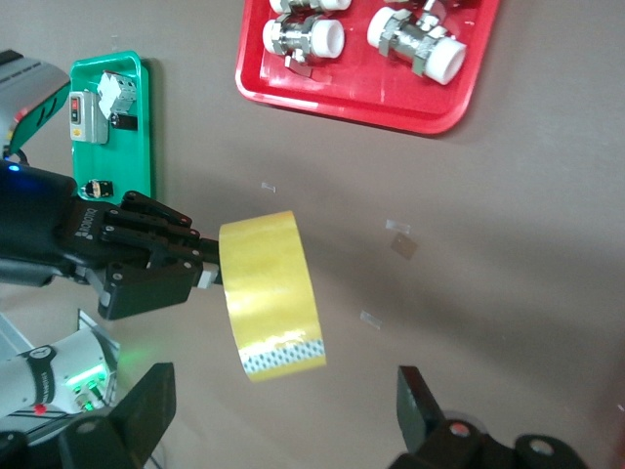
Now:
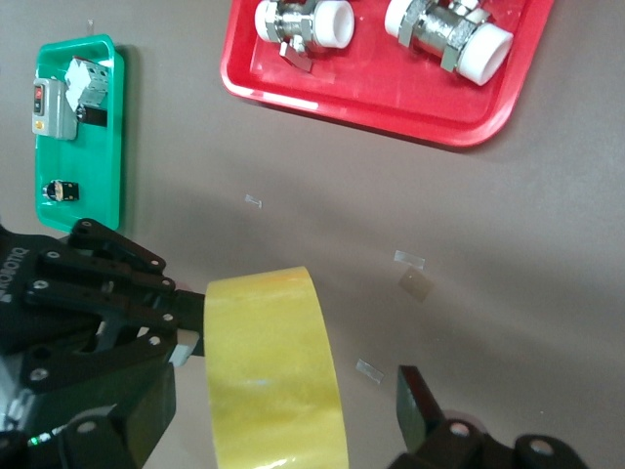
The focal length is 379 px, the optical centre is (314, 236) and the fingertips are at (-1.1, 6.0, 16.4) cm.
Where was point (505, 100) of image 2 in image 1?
[462, 95]
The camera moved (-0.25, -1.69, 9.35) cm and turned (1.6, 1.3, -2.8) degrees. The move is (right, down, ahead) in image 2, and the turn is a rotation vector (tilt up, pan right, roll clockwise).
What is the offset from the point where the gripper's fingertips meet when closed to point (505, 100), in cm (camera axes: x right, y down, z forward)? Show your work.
Match in image 1: (462, 95)
Lens distortion: small
Without the rotation = (462, 95) rotated by (-1.6, -1.3, 2.8) degrees = (457, 115)
Parallax in x = 457 - 505 = -48 px
Pixels from centre = 457 - 314 = 143 px
Depth = (focal length * move right - pixels from centre * move ahead) / parallax = (379 * (-0.25) - 143 * 9.35) / (-48) = (-94.75 - 1337.05) / (-48) = -1431.8 / (-48) = 29.8 cm
Right of the camera = (x - centre x) * depth / focal length = (505 - 314) * 29.8 / 379 = 15.0 cm
Down from the camera = (y - centre y) * depth / focal length = (100 - 236) * 29.8 / 379 = -10.7 cm
Offset = (right, down, depth) - fingertips = (15.0, -10.7, 29.8) - (-1.1, 6.0, 16.4) = (16.1, -16.7, 13.4) cm
Would the fingertips close on that exact spot? no
